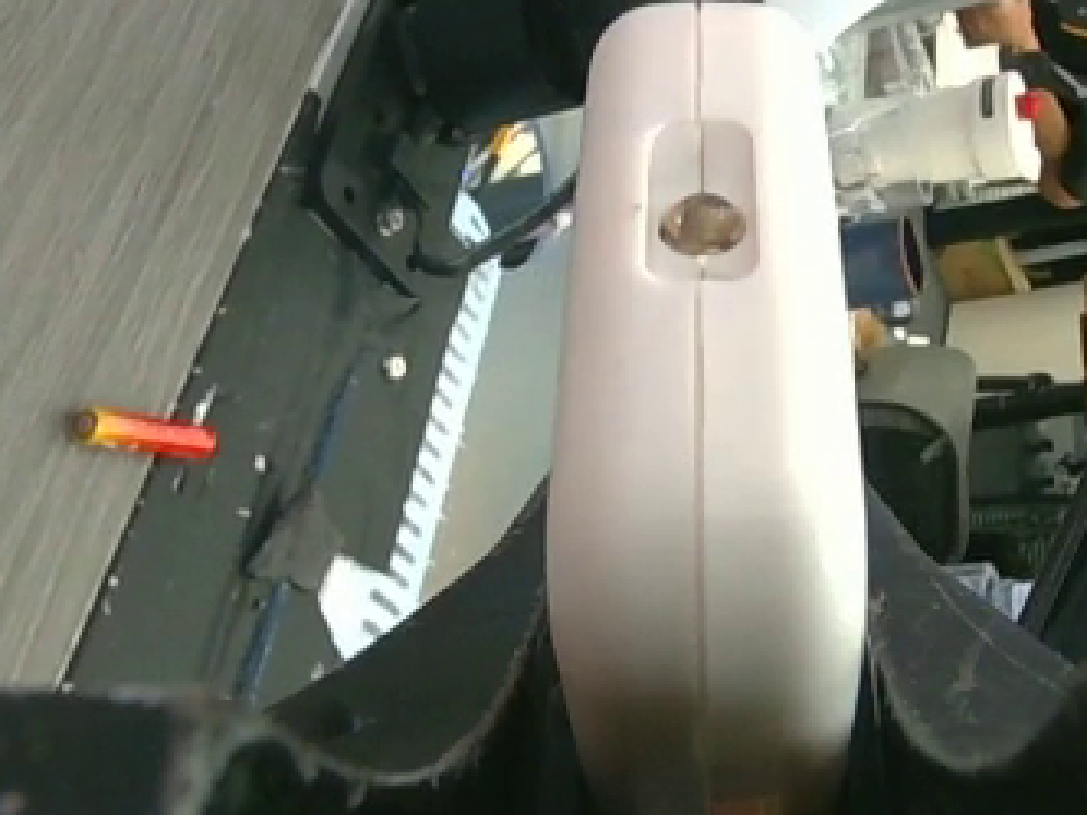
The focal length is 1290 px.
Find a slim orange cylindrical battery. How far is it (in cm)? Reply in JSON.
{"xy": [99, 427], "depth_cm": 34.0}
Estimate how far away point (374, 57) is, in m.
0.486
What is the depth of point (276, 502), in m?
0.409
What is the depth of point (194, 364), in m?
0.389
